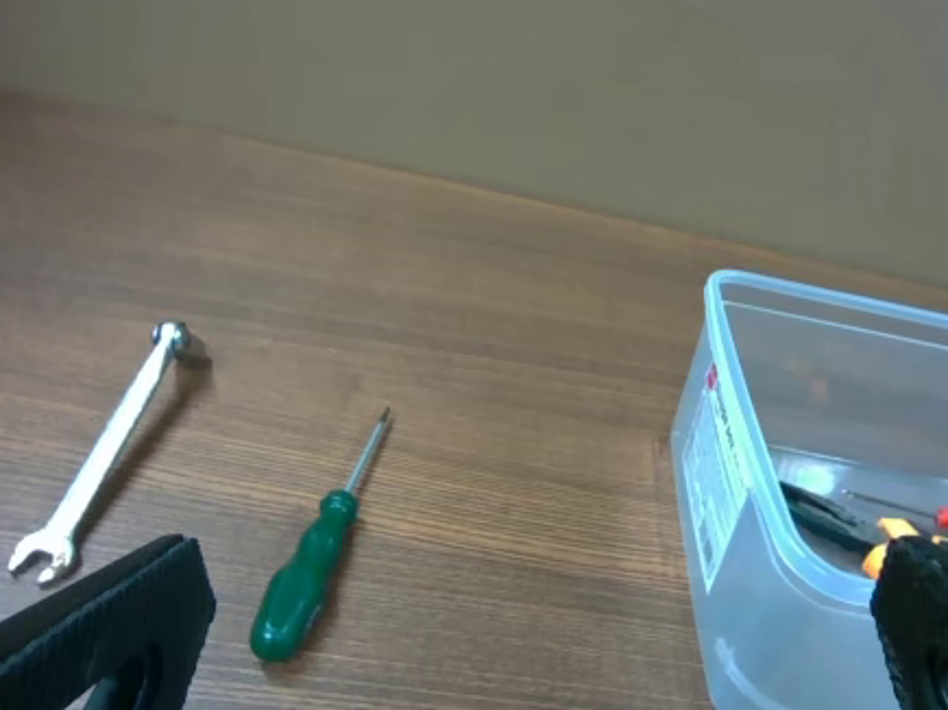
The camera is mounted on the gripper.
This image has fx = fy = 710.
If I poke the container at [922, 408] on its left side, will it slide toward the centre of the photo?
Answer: no
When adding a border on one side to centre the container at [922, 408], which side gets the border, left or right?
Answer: right
